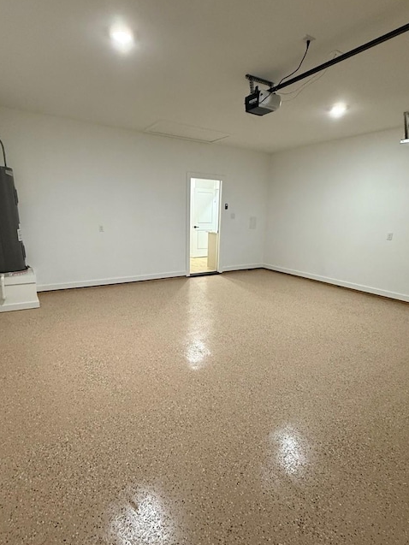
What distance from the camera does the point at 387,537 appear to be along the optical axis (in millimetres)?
1142

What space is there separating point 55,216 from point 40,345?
247cm

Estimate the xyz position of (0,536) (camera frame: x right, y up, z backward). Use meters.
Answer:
(-0.86, -1.11, -1.08)

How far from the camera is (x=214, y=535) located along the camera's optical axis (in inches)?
44.3

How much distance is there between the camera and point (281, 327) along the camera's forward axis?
3.45m

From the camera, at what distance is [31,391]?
2063mm

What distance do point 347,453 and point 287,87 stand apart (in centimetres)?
335

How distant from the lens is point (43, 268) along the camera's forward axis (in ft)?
15.0

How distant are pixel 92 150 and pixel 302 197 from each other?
13.2 feet

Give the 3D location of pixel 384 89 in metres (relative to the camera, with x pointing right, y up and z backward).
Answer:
(1.89, 1.89, -3.22)

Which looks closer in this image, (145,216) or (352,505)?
(352,505)

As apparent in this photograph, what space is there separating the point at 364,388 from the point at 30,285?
13.3ft

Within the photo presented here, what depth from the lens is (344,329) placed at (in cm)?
344

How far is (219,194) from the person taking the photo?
6152 mm

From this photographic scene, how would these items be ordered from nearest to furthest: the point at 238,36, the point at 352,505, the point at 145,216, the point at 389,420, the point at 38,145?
the point at 352,505 → the point at 389,420 → the point at 238,36 → the point at 38,145 → the point at 145,216

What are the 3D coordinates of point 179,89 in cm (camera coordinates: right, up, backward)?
(-28, 195, -328)

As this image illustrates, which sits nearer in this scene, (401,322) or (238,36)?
(238,36)

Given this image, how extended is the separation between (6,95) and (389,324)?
5519 millimetres

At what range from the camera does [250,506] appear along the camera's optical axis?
49.7 inches

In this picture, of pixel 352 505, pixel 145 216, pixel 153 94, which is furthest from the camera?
pixel 145 216

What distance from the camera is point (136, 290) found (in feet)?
16.0

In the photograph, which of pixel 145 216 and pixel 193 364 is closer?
pixel 193 364

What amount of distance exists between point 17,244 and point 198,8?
10.9ft
